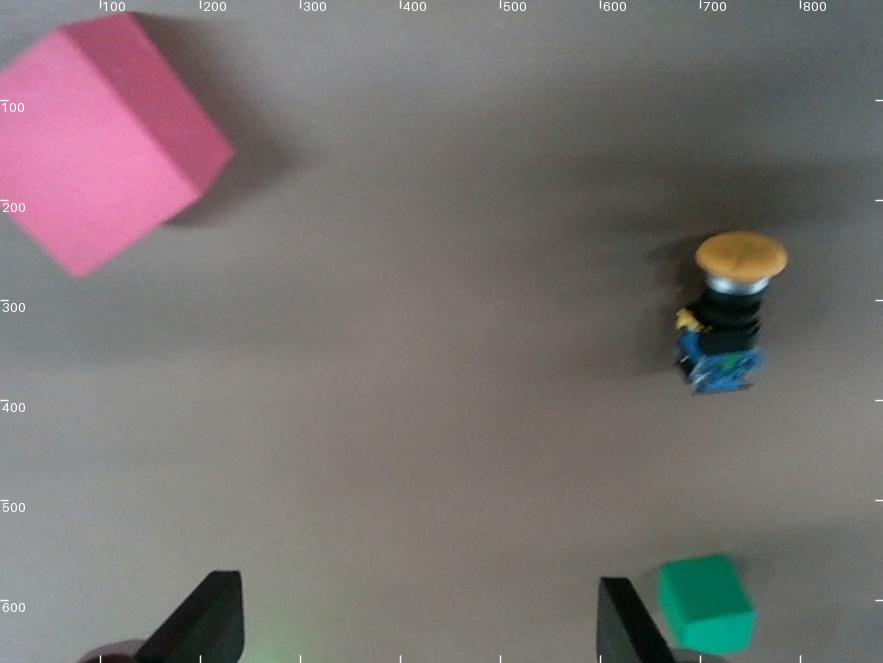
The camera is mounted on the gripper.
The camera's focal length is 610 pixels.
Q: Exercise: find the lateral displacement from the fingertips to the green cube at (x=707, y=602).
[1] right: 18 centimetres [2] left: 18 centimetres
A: [1] right: 18 centimetres
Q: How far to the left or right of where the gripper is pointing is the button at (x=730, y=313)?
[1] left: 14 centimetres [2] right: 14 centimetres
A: [2] right: 14 centimetres
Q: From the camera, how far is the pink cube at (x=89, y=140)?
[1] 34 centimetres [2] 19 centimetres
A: [2] 19 centimetres
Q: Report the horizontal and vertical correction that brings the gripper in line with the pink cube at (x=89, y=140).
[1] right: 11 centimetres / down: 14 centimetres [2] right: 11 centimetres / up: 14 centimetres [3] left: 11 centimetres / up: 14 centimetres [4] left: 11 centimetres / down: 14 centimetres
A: [3] left: 11 centimetres / up: 14 centimetres
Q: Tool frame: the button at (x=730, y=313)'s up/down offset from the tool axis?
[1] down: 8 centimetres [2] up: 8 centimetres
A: [2] up: 8 centimetres
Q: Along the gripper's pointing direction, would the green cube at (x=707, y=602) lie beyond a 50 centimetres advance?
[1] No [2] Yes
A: [1] No
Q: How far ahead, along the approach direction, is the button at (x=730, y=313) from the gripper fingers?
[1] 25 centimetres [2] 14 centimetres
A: [2] 14 centimetres
